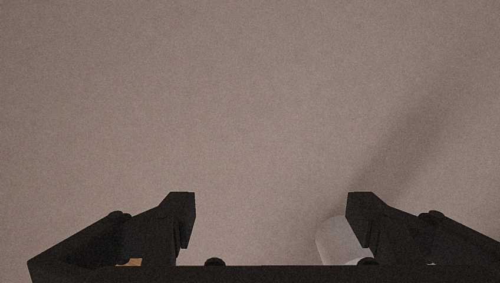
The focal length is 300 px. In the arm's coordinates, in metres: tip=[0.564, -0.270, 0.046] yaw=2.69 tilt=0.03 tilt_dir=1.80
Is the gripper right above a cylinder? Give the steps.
Cylinder: pixel (339, 243)
Spot straight below the gripper: (261, 146)
Error right in the image ≈ 0.047 m
Error up in the image ≈ -0.053 m
Image right, in the arm's axes = (cos(yaw), sin(yaw)) = (cos(2.69), sin(2.69)) = (-0.900, 0.436)
Image up, in the arm's axes = (-sin(yaw), cos(yaw)) = (-0.436, -0.900)
Move = error right × image right + error up × image up = 0.047 × (-0.900, 0.436) + (-0.053) × (-0.436, -0.900) = (-0.019, 0.068) m
Target = tip + move = (0.564, -0.270) + (-0.019, 0.068) = (0.545, -0.202) m
Distance to move = √((-0.019)² + 0.068²) = 0.071 m
Lined up (within 0.02 m)? 0.071 ≥ 0.02, so no
